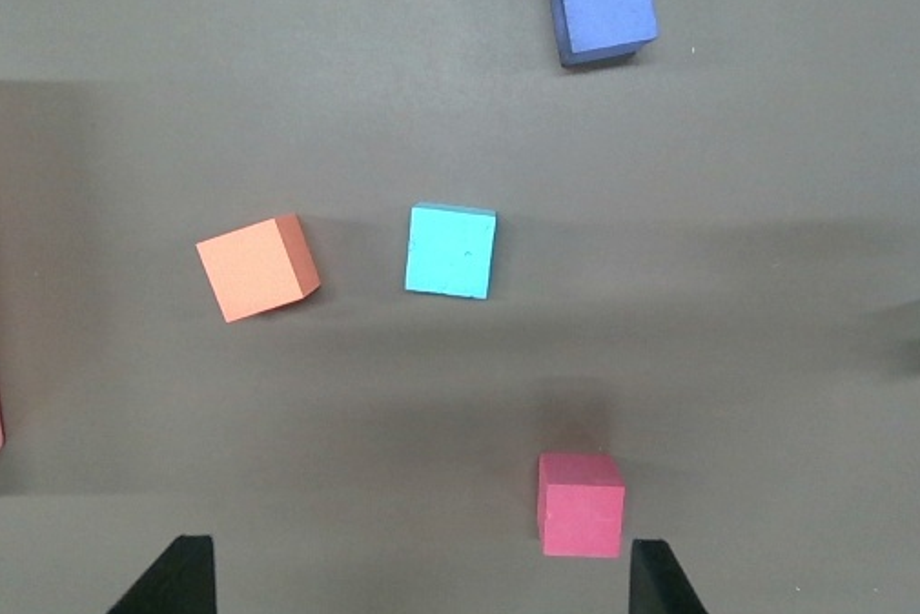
In the wrist view, the vertical jog that puts the tool tip in line with the blue block @ column 450, row 239 is 6.7 centimeters up.
For alignment with the resting block @ column 580, row 485, the direction of travel is right.
The range from the camera to the blue block @ column 450, row 239 is 49.5 centimeters.
Looking down the gripper's axis, the fingertips are behind the resting block @ column 580, row 485 by 35.5 centimeters.
